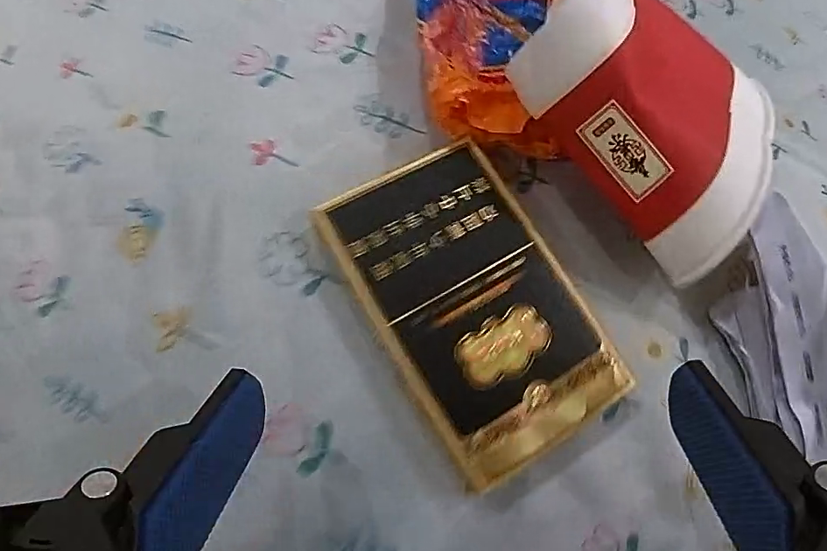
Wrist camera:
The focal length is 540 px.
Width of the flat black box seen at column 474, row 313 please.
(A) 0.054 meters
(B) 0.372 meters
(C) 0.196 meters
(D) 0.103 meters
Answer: A
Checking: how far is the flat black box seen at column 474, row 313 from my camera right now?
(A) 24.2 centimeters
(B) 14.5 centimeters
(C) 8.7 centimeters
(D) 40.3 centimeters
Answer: B
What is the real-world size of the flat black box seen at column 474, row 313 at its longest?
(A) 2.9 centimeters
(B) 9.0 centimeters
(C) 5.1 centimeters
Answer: B
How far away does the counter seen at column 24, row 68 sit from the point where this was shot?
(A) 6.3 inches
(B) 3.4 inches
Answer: A
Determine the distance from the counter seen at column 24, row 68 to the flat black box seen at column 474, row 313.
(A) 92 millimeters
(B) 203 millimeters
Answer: B
